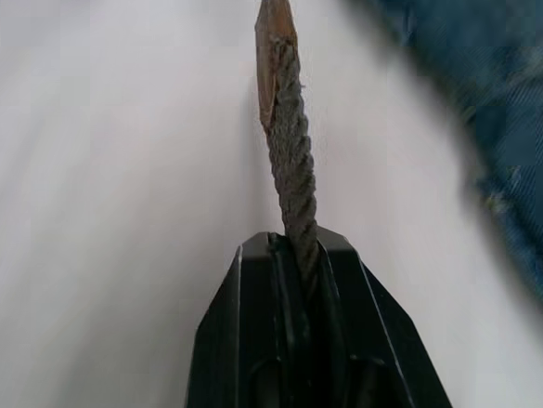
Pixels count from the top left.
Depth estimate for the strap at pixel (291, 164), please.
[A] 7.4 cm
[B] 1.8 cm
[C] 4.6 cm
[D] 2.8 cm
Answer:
[A]
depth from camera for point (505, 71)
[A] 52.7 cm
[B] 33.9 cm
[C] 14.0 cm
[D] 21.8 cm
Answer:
[C]
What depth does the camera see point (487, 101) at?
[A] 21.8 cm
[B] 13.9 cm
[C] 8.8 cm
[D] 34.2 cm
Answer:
[B]
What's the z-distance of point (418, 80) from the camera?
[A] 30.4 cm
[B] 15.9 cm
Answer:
[B]
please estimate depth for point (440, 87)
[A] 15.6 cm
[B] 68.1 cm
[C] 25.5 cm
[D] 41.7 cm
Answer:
[A]
